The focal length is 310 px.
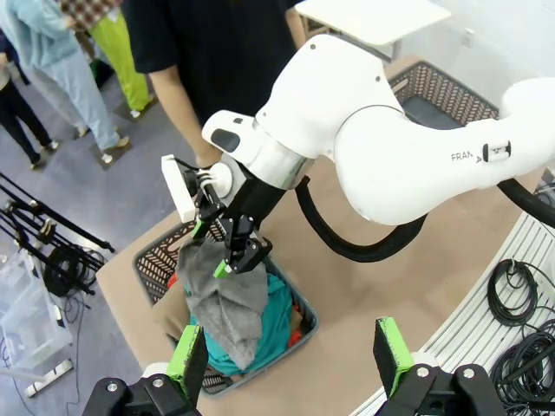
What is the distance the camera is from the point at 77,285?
4.745ft

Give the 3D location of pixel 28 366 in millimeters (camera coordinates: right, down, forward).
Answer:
(-1560, 877, 1317)

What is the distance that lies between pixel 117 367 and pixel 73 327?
41.1cm

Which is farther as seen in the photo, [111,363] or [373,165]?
[111,363]

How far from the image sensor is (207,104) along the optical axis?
749mm

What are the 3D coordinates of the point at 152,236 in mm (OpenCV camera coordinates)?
(-310, 30, 702)

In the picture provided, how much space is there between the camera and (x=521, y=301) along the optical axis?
0.662 meters

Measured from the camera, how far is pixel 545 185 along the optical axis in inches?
55.86

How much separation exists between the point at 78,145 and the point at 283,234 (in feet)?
7.851

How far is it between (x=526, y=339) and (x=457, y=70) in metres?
2.057

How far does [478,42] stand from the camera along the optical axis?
1.551m

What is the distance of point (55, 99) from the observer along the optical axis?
1.874 m

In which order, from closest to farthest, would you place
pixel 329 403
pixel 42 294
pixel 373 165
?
pixel 373 165 → pixel 329 403 → pixel 42 294

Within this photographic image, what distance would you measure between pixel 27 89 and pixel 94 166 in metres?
2.582

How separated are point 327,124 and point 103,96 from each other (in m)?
2.970

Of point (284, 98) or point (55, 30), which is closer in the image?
point (284, 98)

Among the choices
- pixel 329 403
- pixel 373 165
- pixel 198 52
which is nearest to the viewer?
pixel 373 165

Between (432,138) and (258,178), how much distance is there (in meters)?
0.180

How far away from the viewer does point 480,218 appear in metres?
0.636

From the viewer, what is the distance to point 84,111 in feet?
5.362

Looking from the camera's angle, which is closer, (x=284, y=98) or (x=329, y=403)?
(x=284, y=98)

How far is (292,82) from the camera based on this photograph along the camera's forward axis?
27.8 centimetres

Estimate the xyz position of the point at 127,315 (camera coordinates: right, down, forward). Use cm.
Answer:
(-34.7, 20.6, 62.7)
